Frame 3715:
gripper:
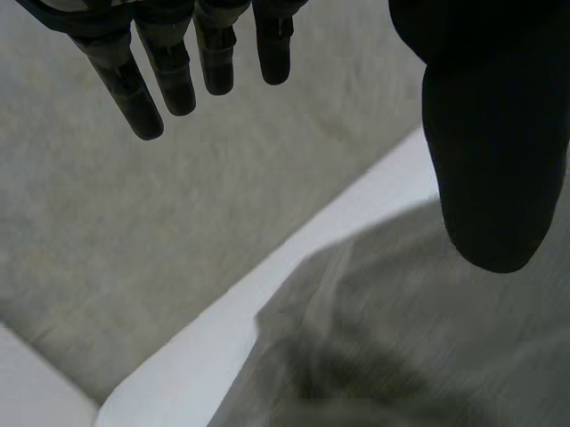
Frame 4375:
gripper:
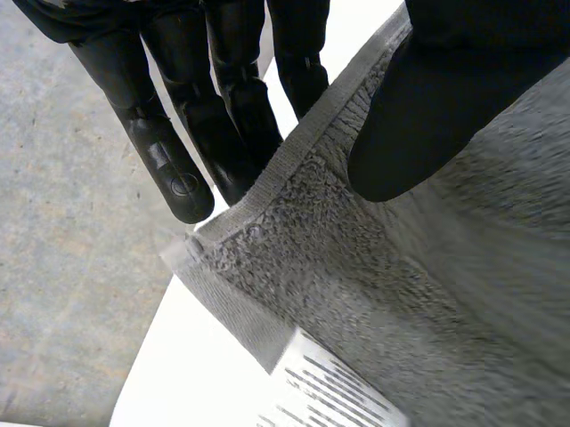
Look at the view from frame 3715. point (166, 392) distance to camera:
433 mm.
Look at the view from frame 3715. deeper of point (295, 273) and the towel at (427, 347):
Point (295, 273).
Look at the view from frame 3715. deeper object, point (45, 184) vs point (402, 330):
Point (45, 184).
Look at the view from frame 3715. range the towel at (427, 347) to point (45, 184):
538 mm.
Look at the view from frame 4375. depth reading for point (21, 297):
481 mm.
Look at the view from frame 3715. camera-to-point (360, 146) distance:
656 mm.
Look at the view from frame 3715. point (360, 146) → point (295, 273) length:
302 mm.
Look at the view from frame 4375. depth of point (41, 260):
488 mm.
